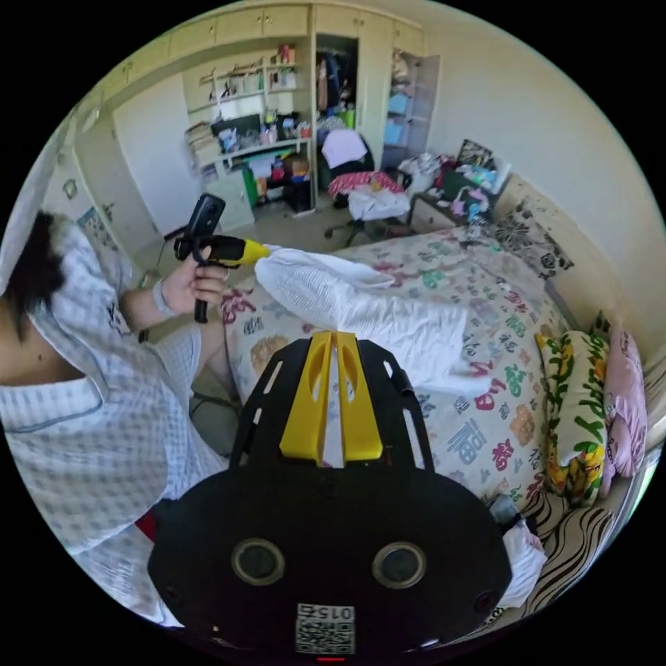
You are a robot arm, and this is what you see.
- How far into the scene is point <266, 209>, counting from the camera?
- About 1838 millimeters
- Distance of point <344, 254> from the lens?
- About 839 millimeters
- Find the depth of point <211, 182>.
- About 1143 millimeters
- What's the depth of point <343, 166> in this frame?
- About 1050 millimeters
